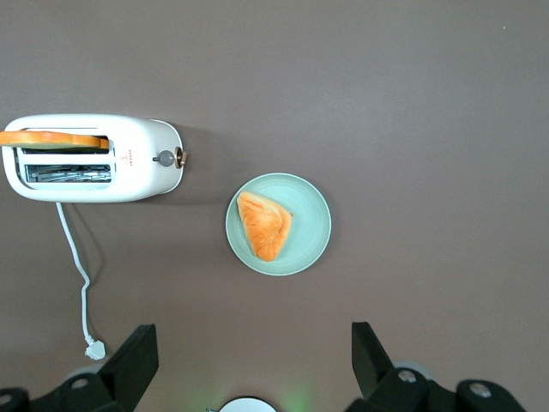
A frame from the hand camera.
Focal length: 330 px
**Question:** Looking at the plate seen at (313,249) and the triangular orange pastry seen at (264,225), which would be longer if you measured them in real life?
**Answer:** the plate

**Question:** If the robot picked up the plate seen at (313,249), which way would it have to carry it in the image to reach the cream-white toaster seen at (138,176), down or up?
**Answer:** up

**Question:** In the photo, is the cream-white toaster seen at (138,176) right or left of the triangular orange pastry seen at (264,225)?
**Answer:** left

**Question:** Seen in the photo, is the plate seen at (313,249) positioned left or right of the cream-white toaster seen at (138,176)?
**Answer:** right

